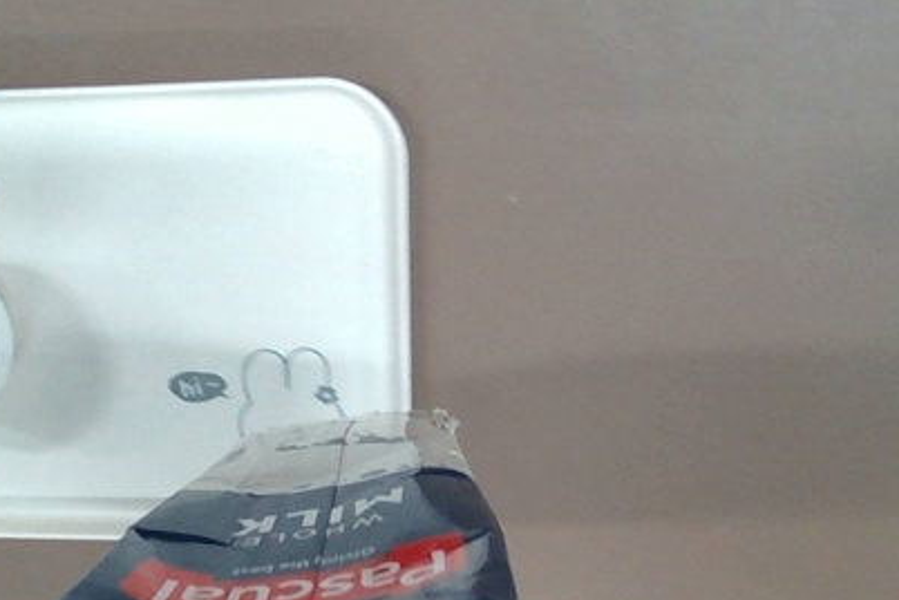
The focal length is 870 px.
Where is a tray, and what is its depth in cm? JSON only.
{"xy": [193, 247], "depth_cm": 39.2}
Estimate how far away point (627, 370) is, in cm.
40.4
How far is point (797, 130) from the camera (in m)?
0.36
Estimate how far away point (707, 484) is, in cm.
42.3
